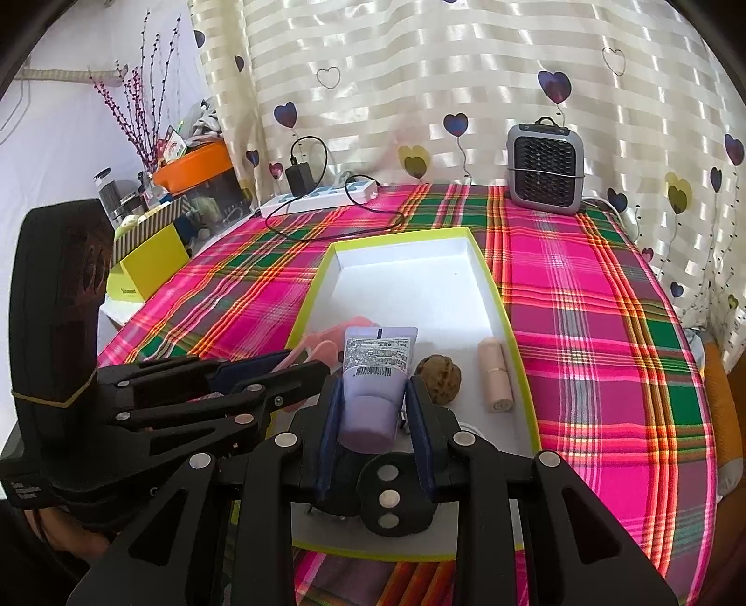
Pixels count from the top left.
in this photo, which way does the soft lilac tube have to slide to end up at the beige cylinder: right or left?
right
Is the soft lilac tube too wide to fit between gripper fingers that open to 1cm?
yes
